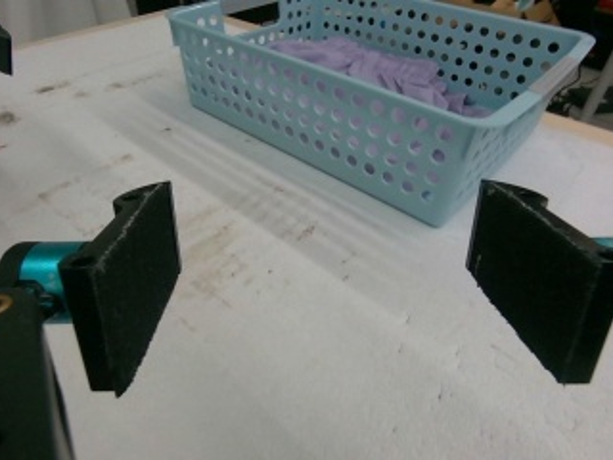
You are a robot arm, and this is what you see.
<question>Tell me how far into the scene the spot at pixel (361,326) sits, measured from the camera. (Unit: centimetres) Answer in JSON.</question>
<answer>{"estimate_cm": 22.0}</answer>
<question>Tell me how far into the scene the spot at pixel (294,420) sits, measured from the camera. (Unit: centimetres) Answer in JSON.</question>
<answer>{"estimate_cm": 18.2}</answer>
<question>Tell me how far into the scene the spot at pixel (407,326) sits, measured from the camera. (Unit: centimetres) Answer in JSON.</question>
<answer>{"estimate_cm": 22.1}</answer>
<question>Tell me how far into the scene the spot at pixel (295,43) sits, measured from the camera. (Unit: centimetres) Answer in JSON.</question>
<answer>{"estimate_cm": 45.9}</answer>
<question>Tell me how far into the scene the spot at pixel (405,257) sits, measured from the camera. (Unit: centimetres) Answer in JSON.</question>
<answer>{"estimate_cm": 25.9}</answer>
